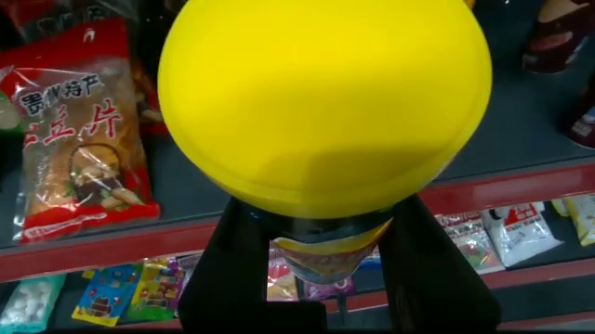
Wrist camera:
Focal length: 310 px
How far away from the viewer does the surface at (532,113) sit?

37.8 centimeters

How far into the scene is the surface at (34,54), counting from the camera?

39.7 centimeters

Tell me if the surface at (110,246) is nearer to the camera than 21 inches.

Yes

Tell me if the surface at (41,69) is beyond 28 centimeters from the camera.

Yes

